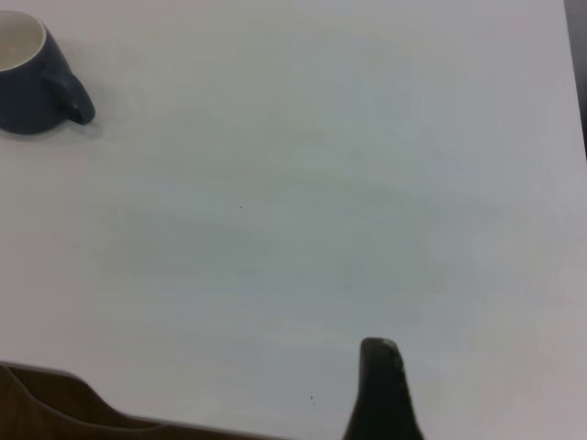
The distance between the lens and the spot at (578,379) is 47 cm.
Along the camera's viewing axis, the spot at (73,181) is 54 cm out.
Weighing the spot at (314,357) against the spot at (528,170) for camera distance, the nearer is the spot at (314,357).
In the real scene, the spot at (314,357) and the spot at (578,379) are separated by 22 cm, point to point.
